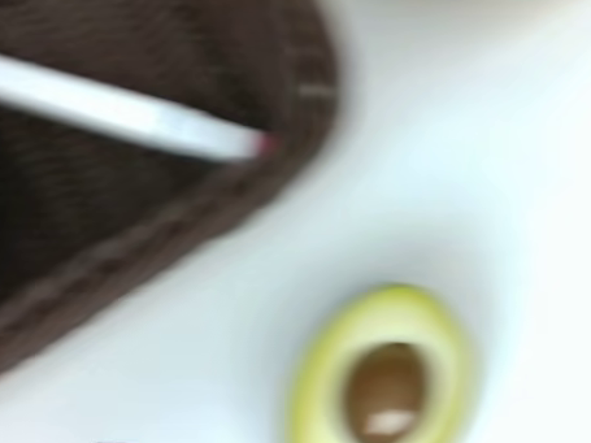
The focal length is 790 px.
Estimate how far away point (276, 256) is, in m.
0.313
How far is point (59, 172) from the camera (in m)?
0.304
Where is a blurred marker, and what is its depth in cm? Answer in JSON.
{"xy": [109, 105], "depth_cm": 29.3}
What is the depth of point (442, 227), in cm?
31.1
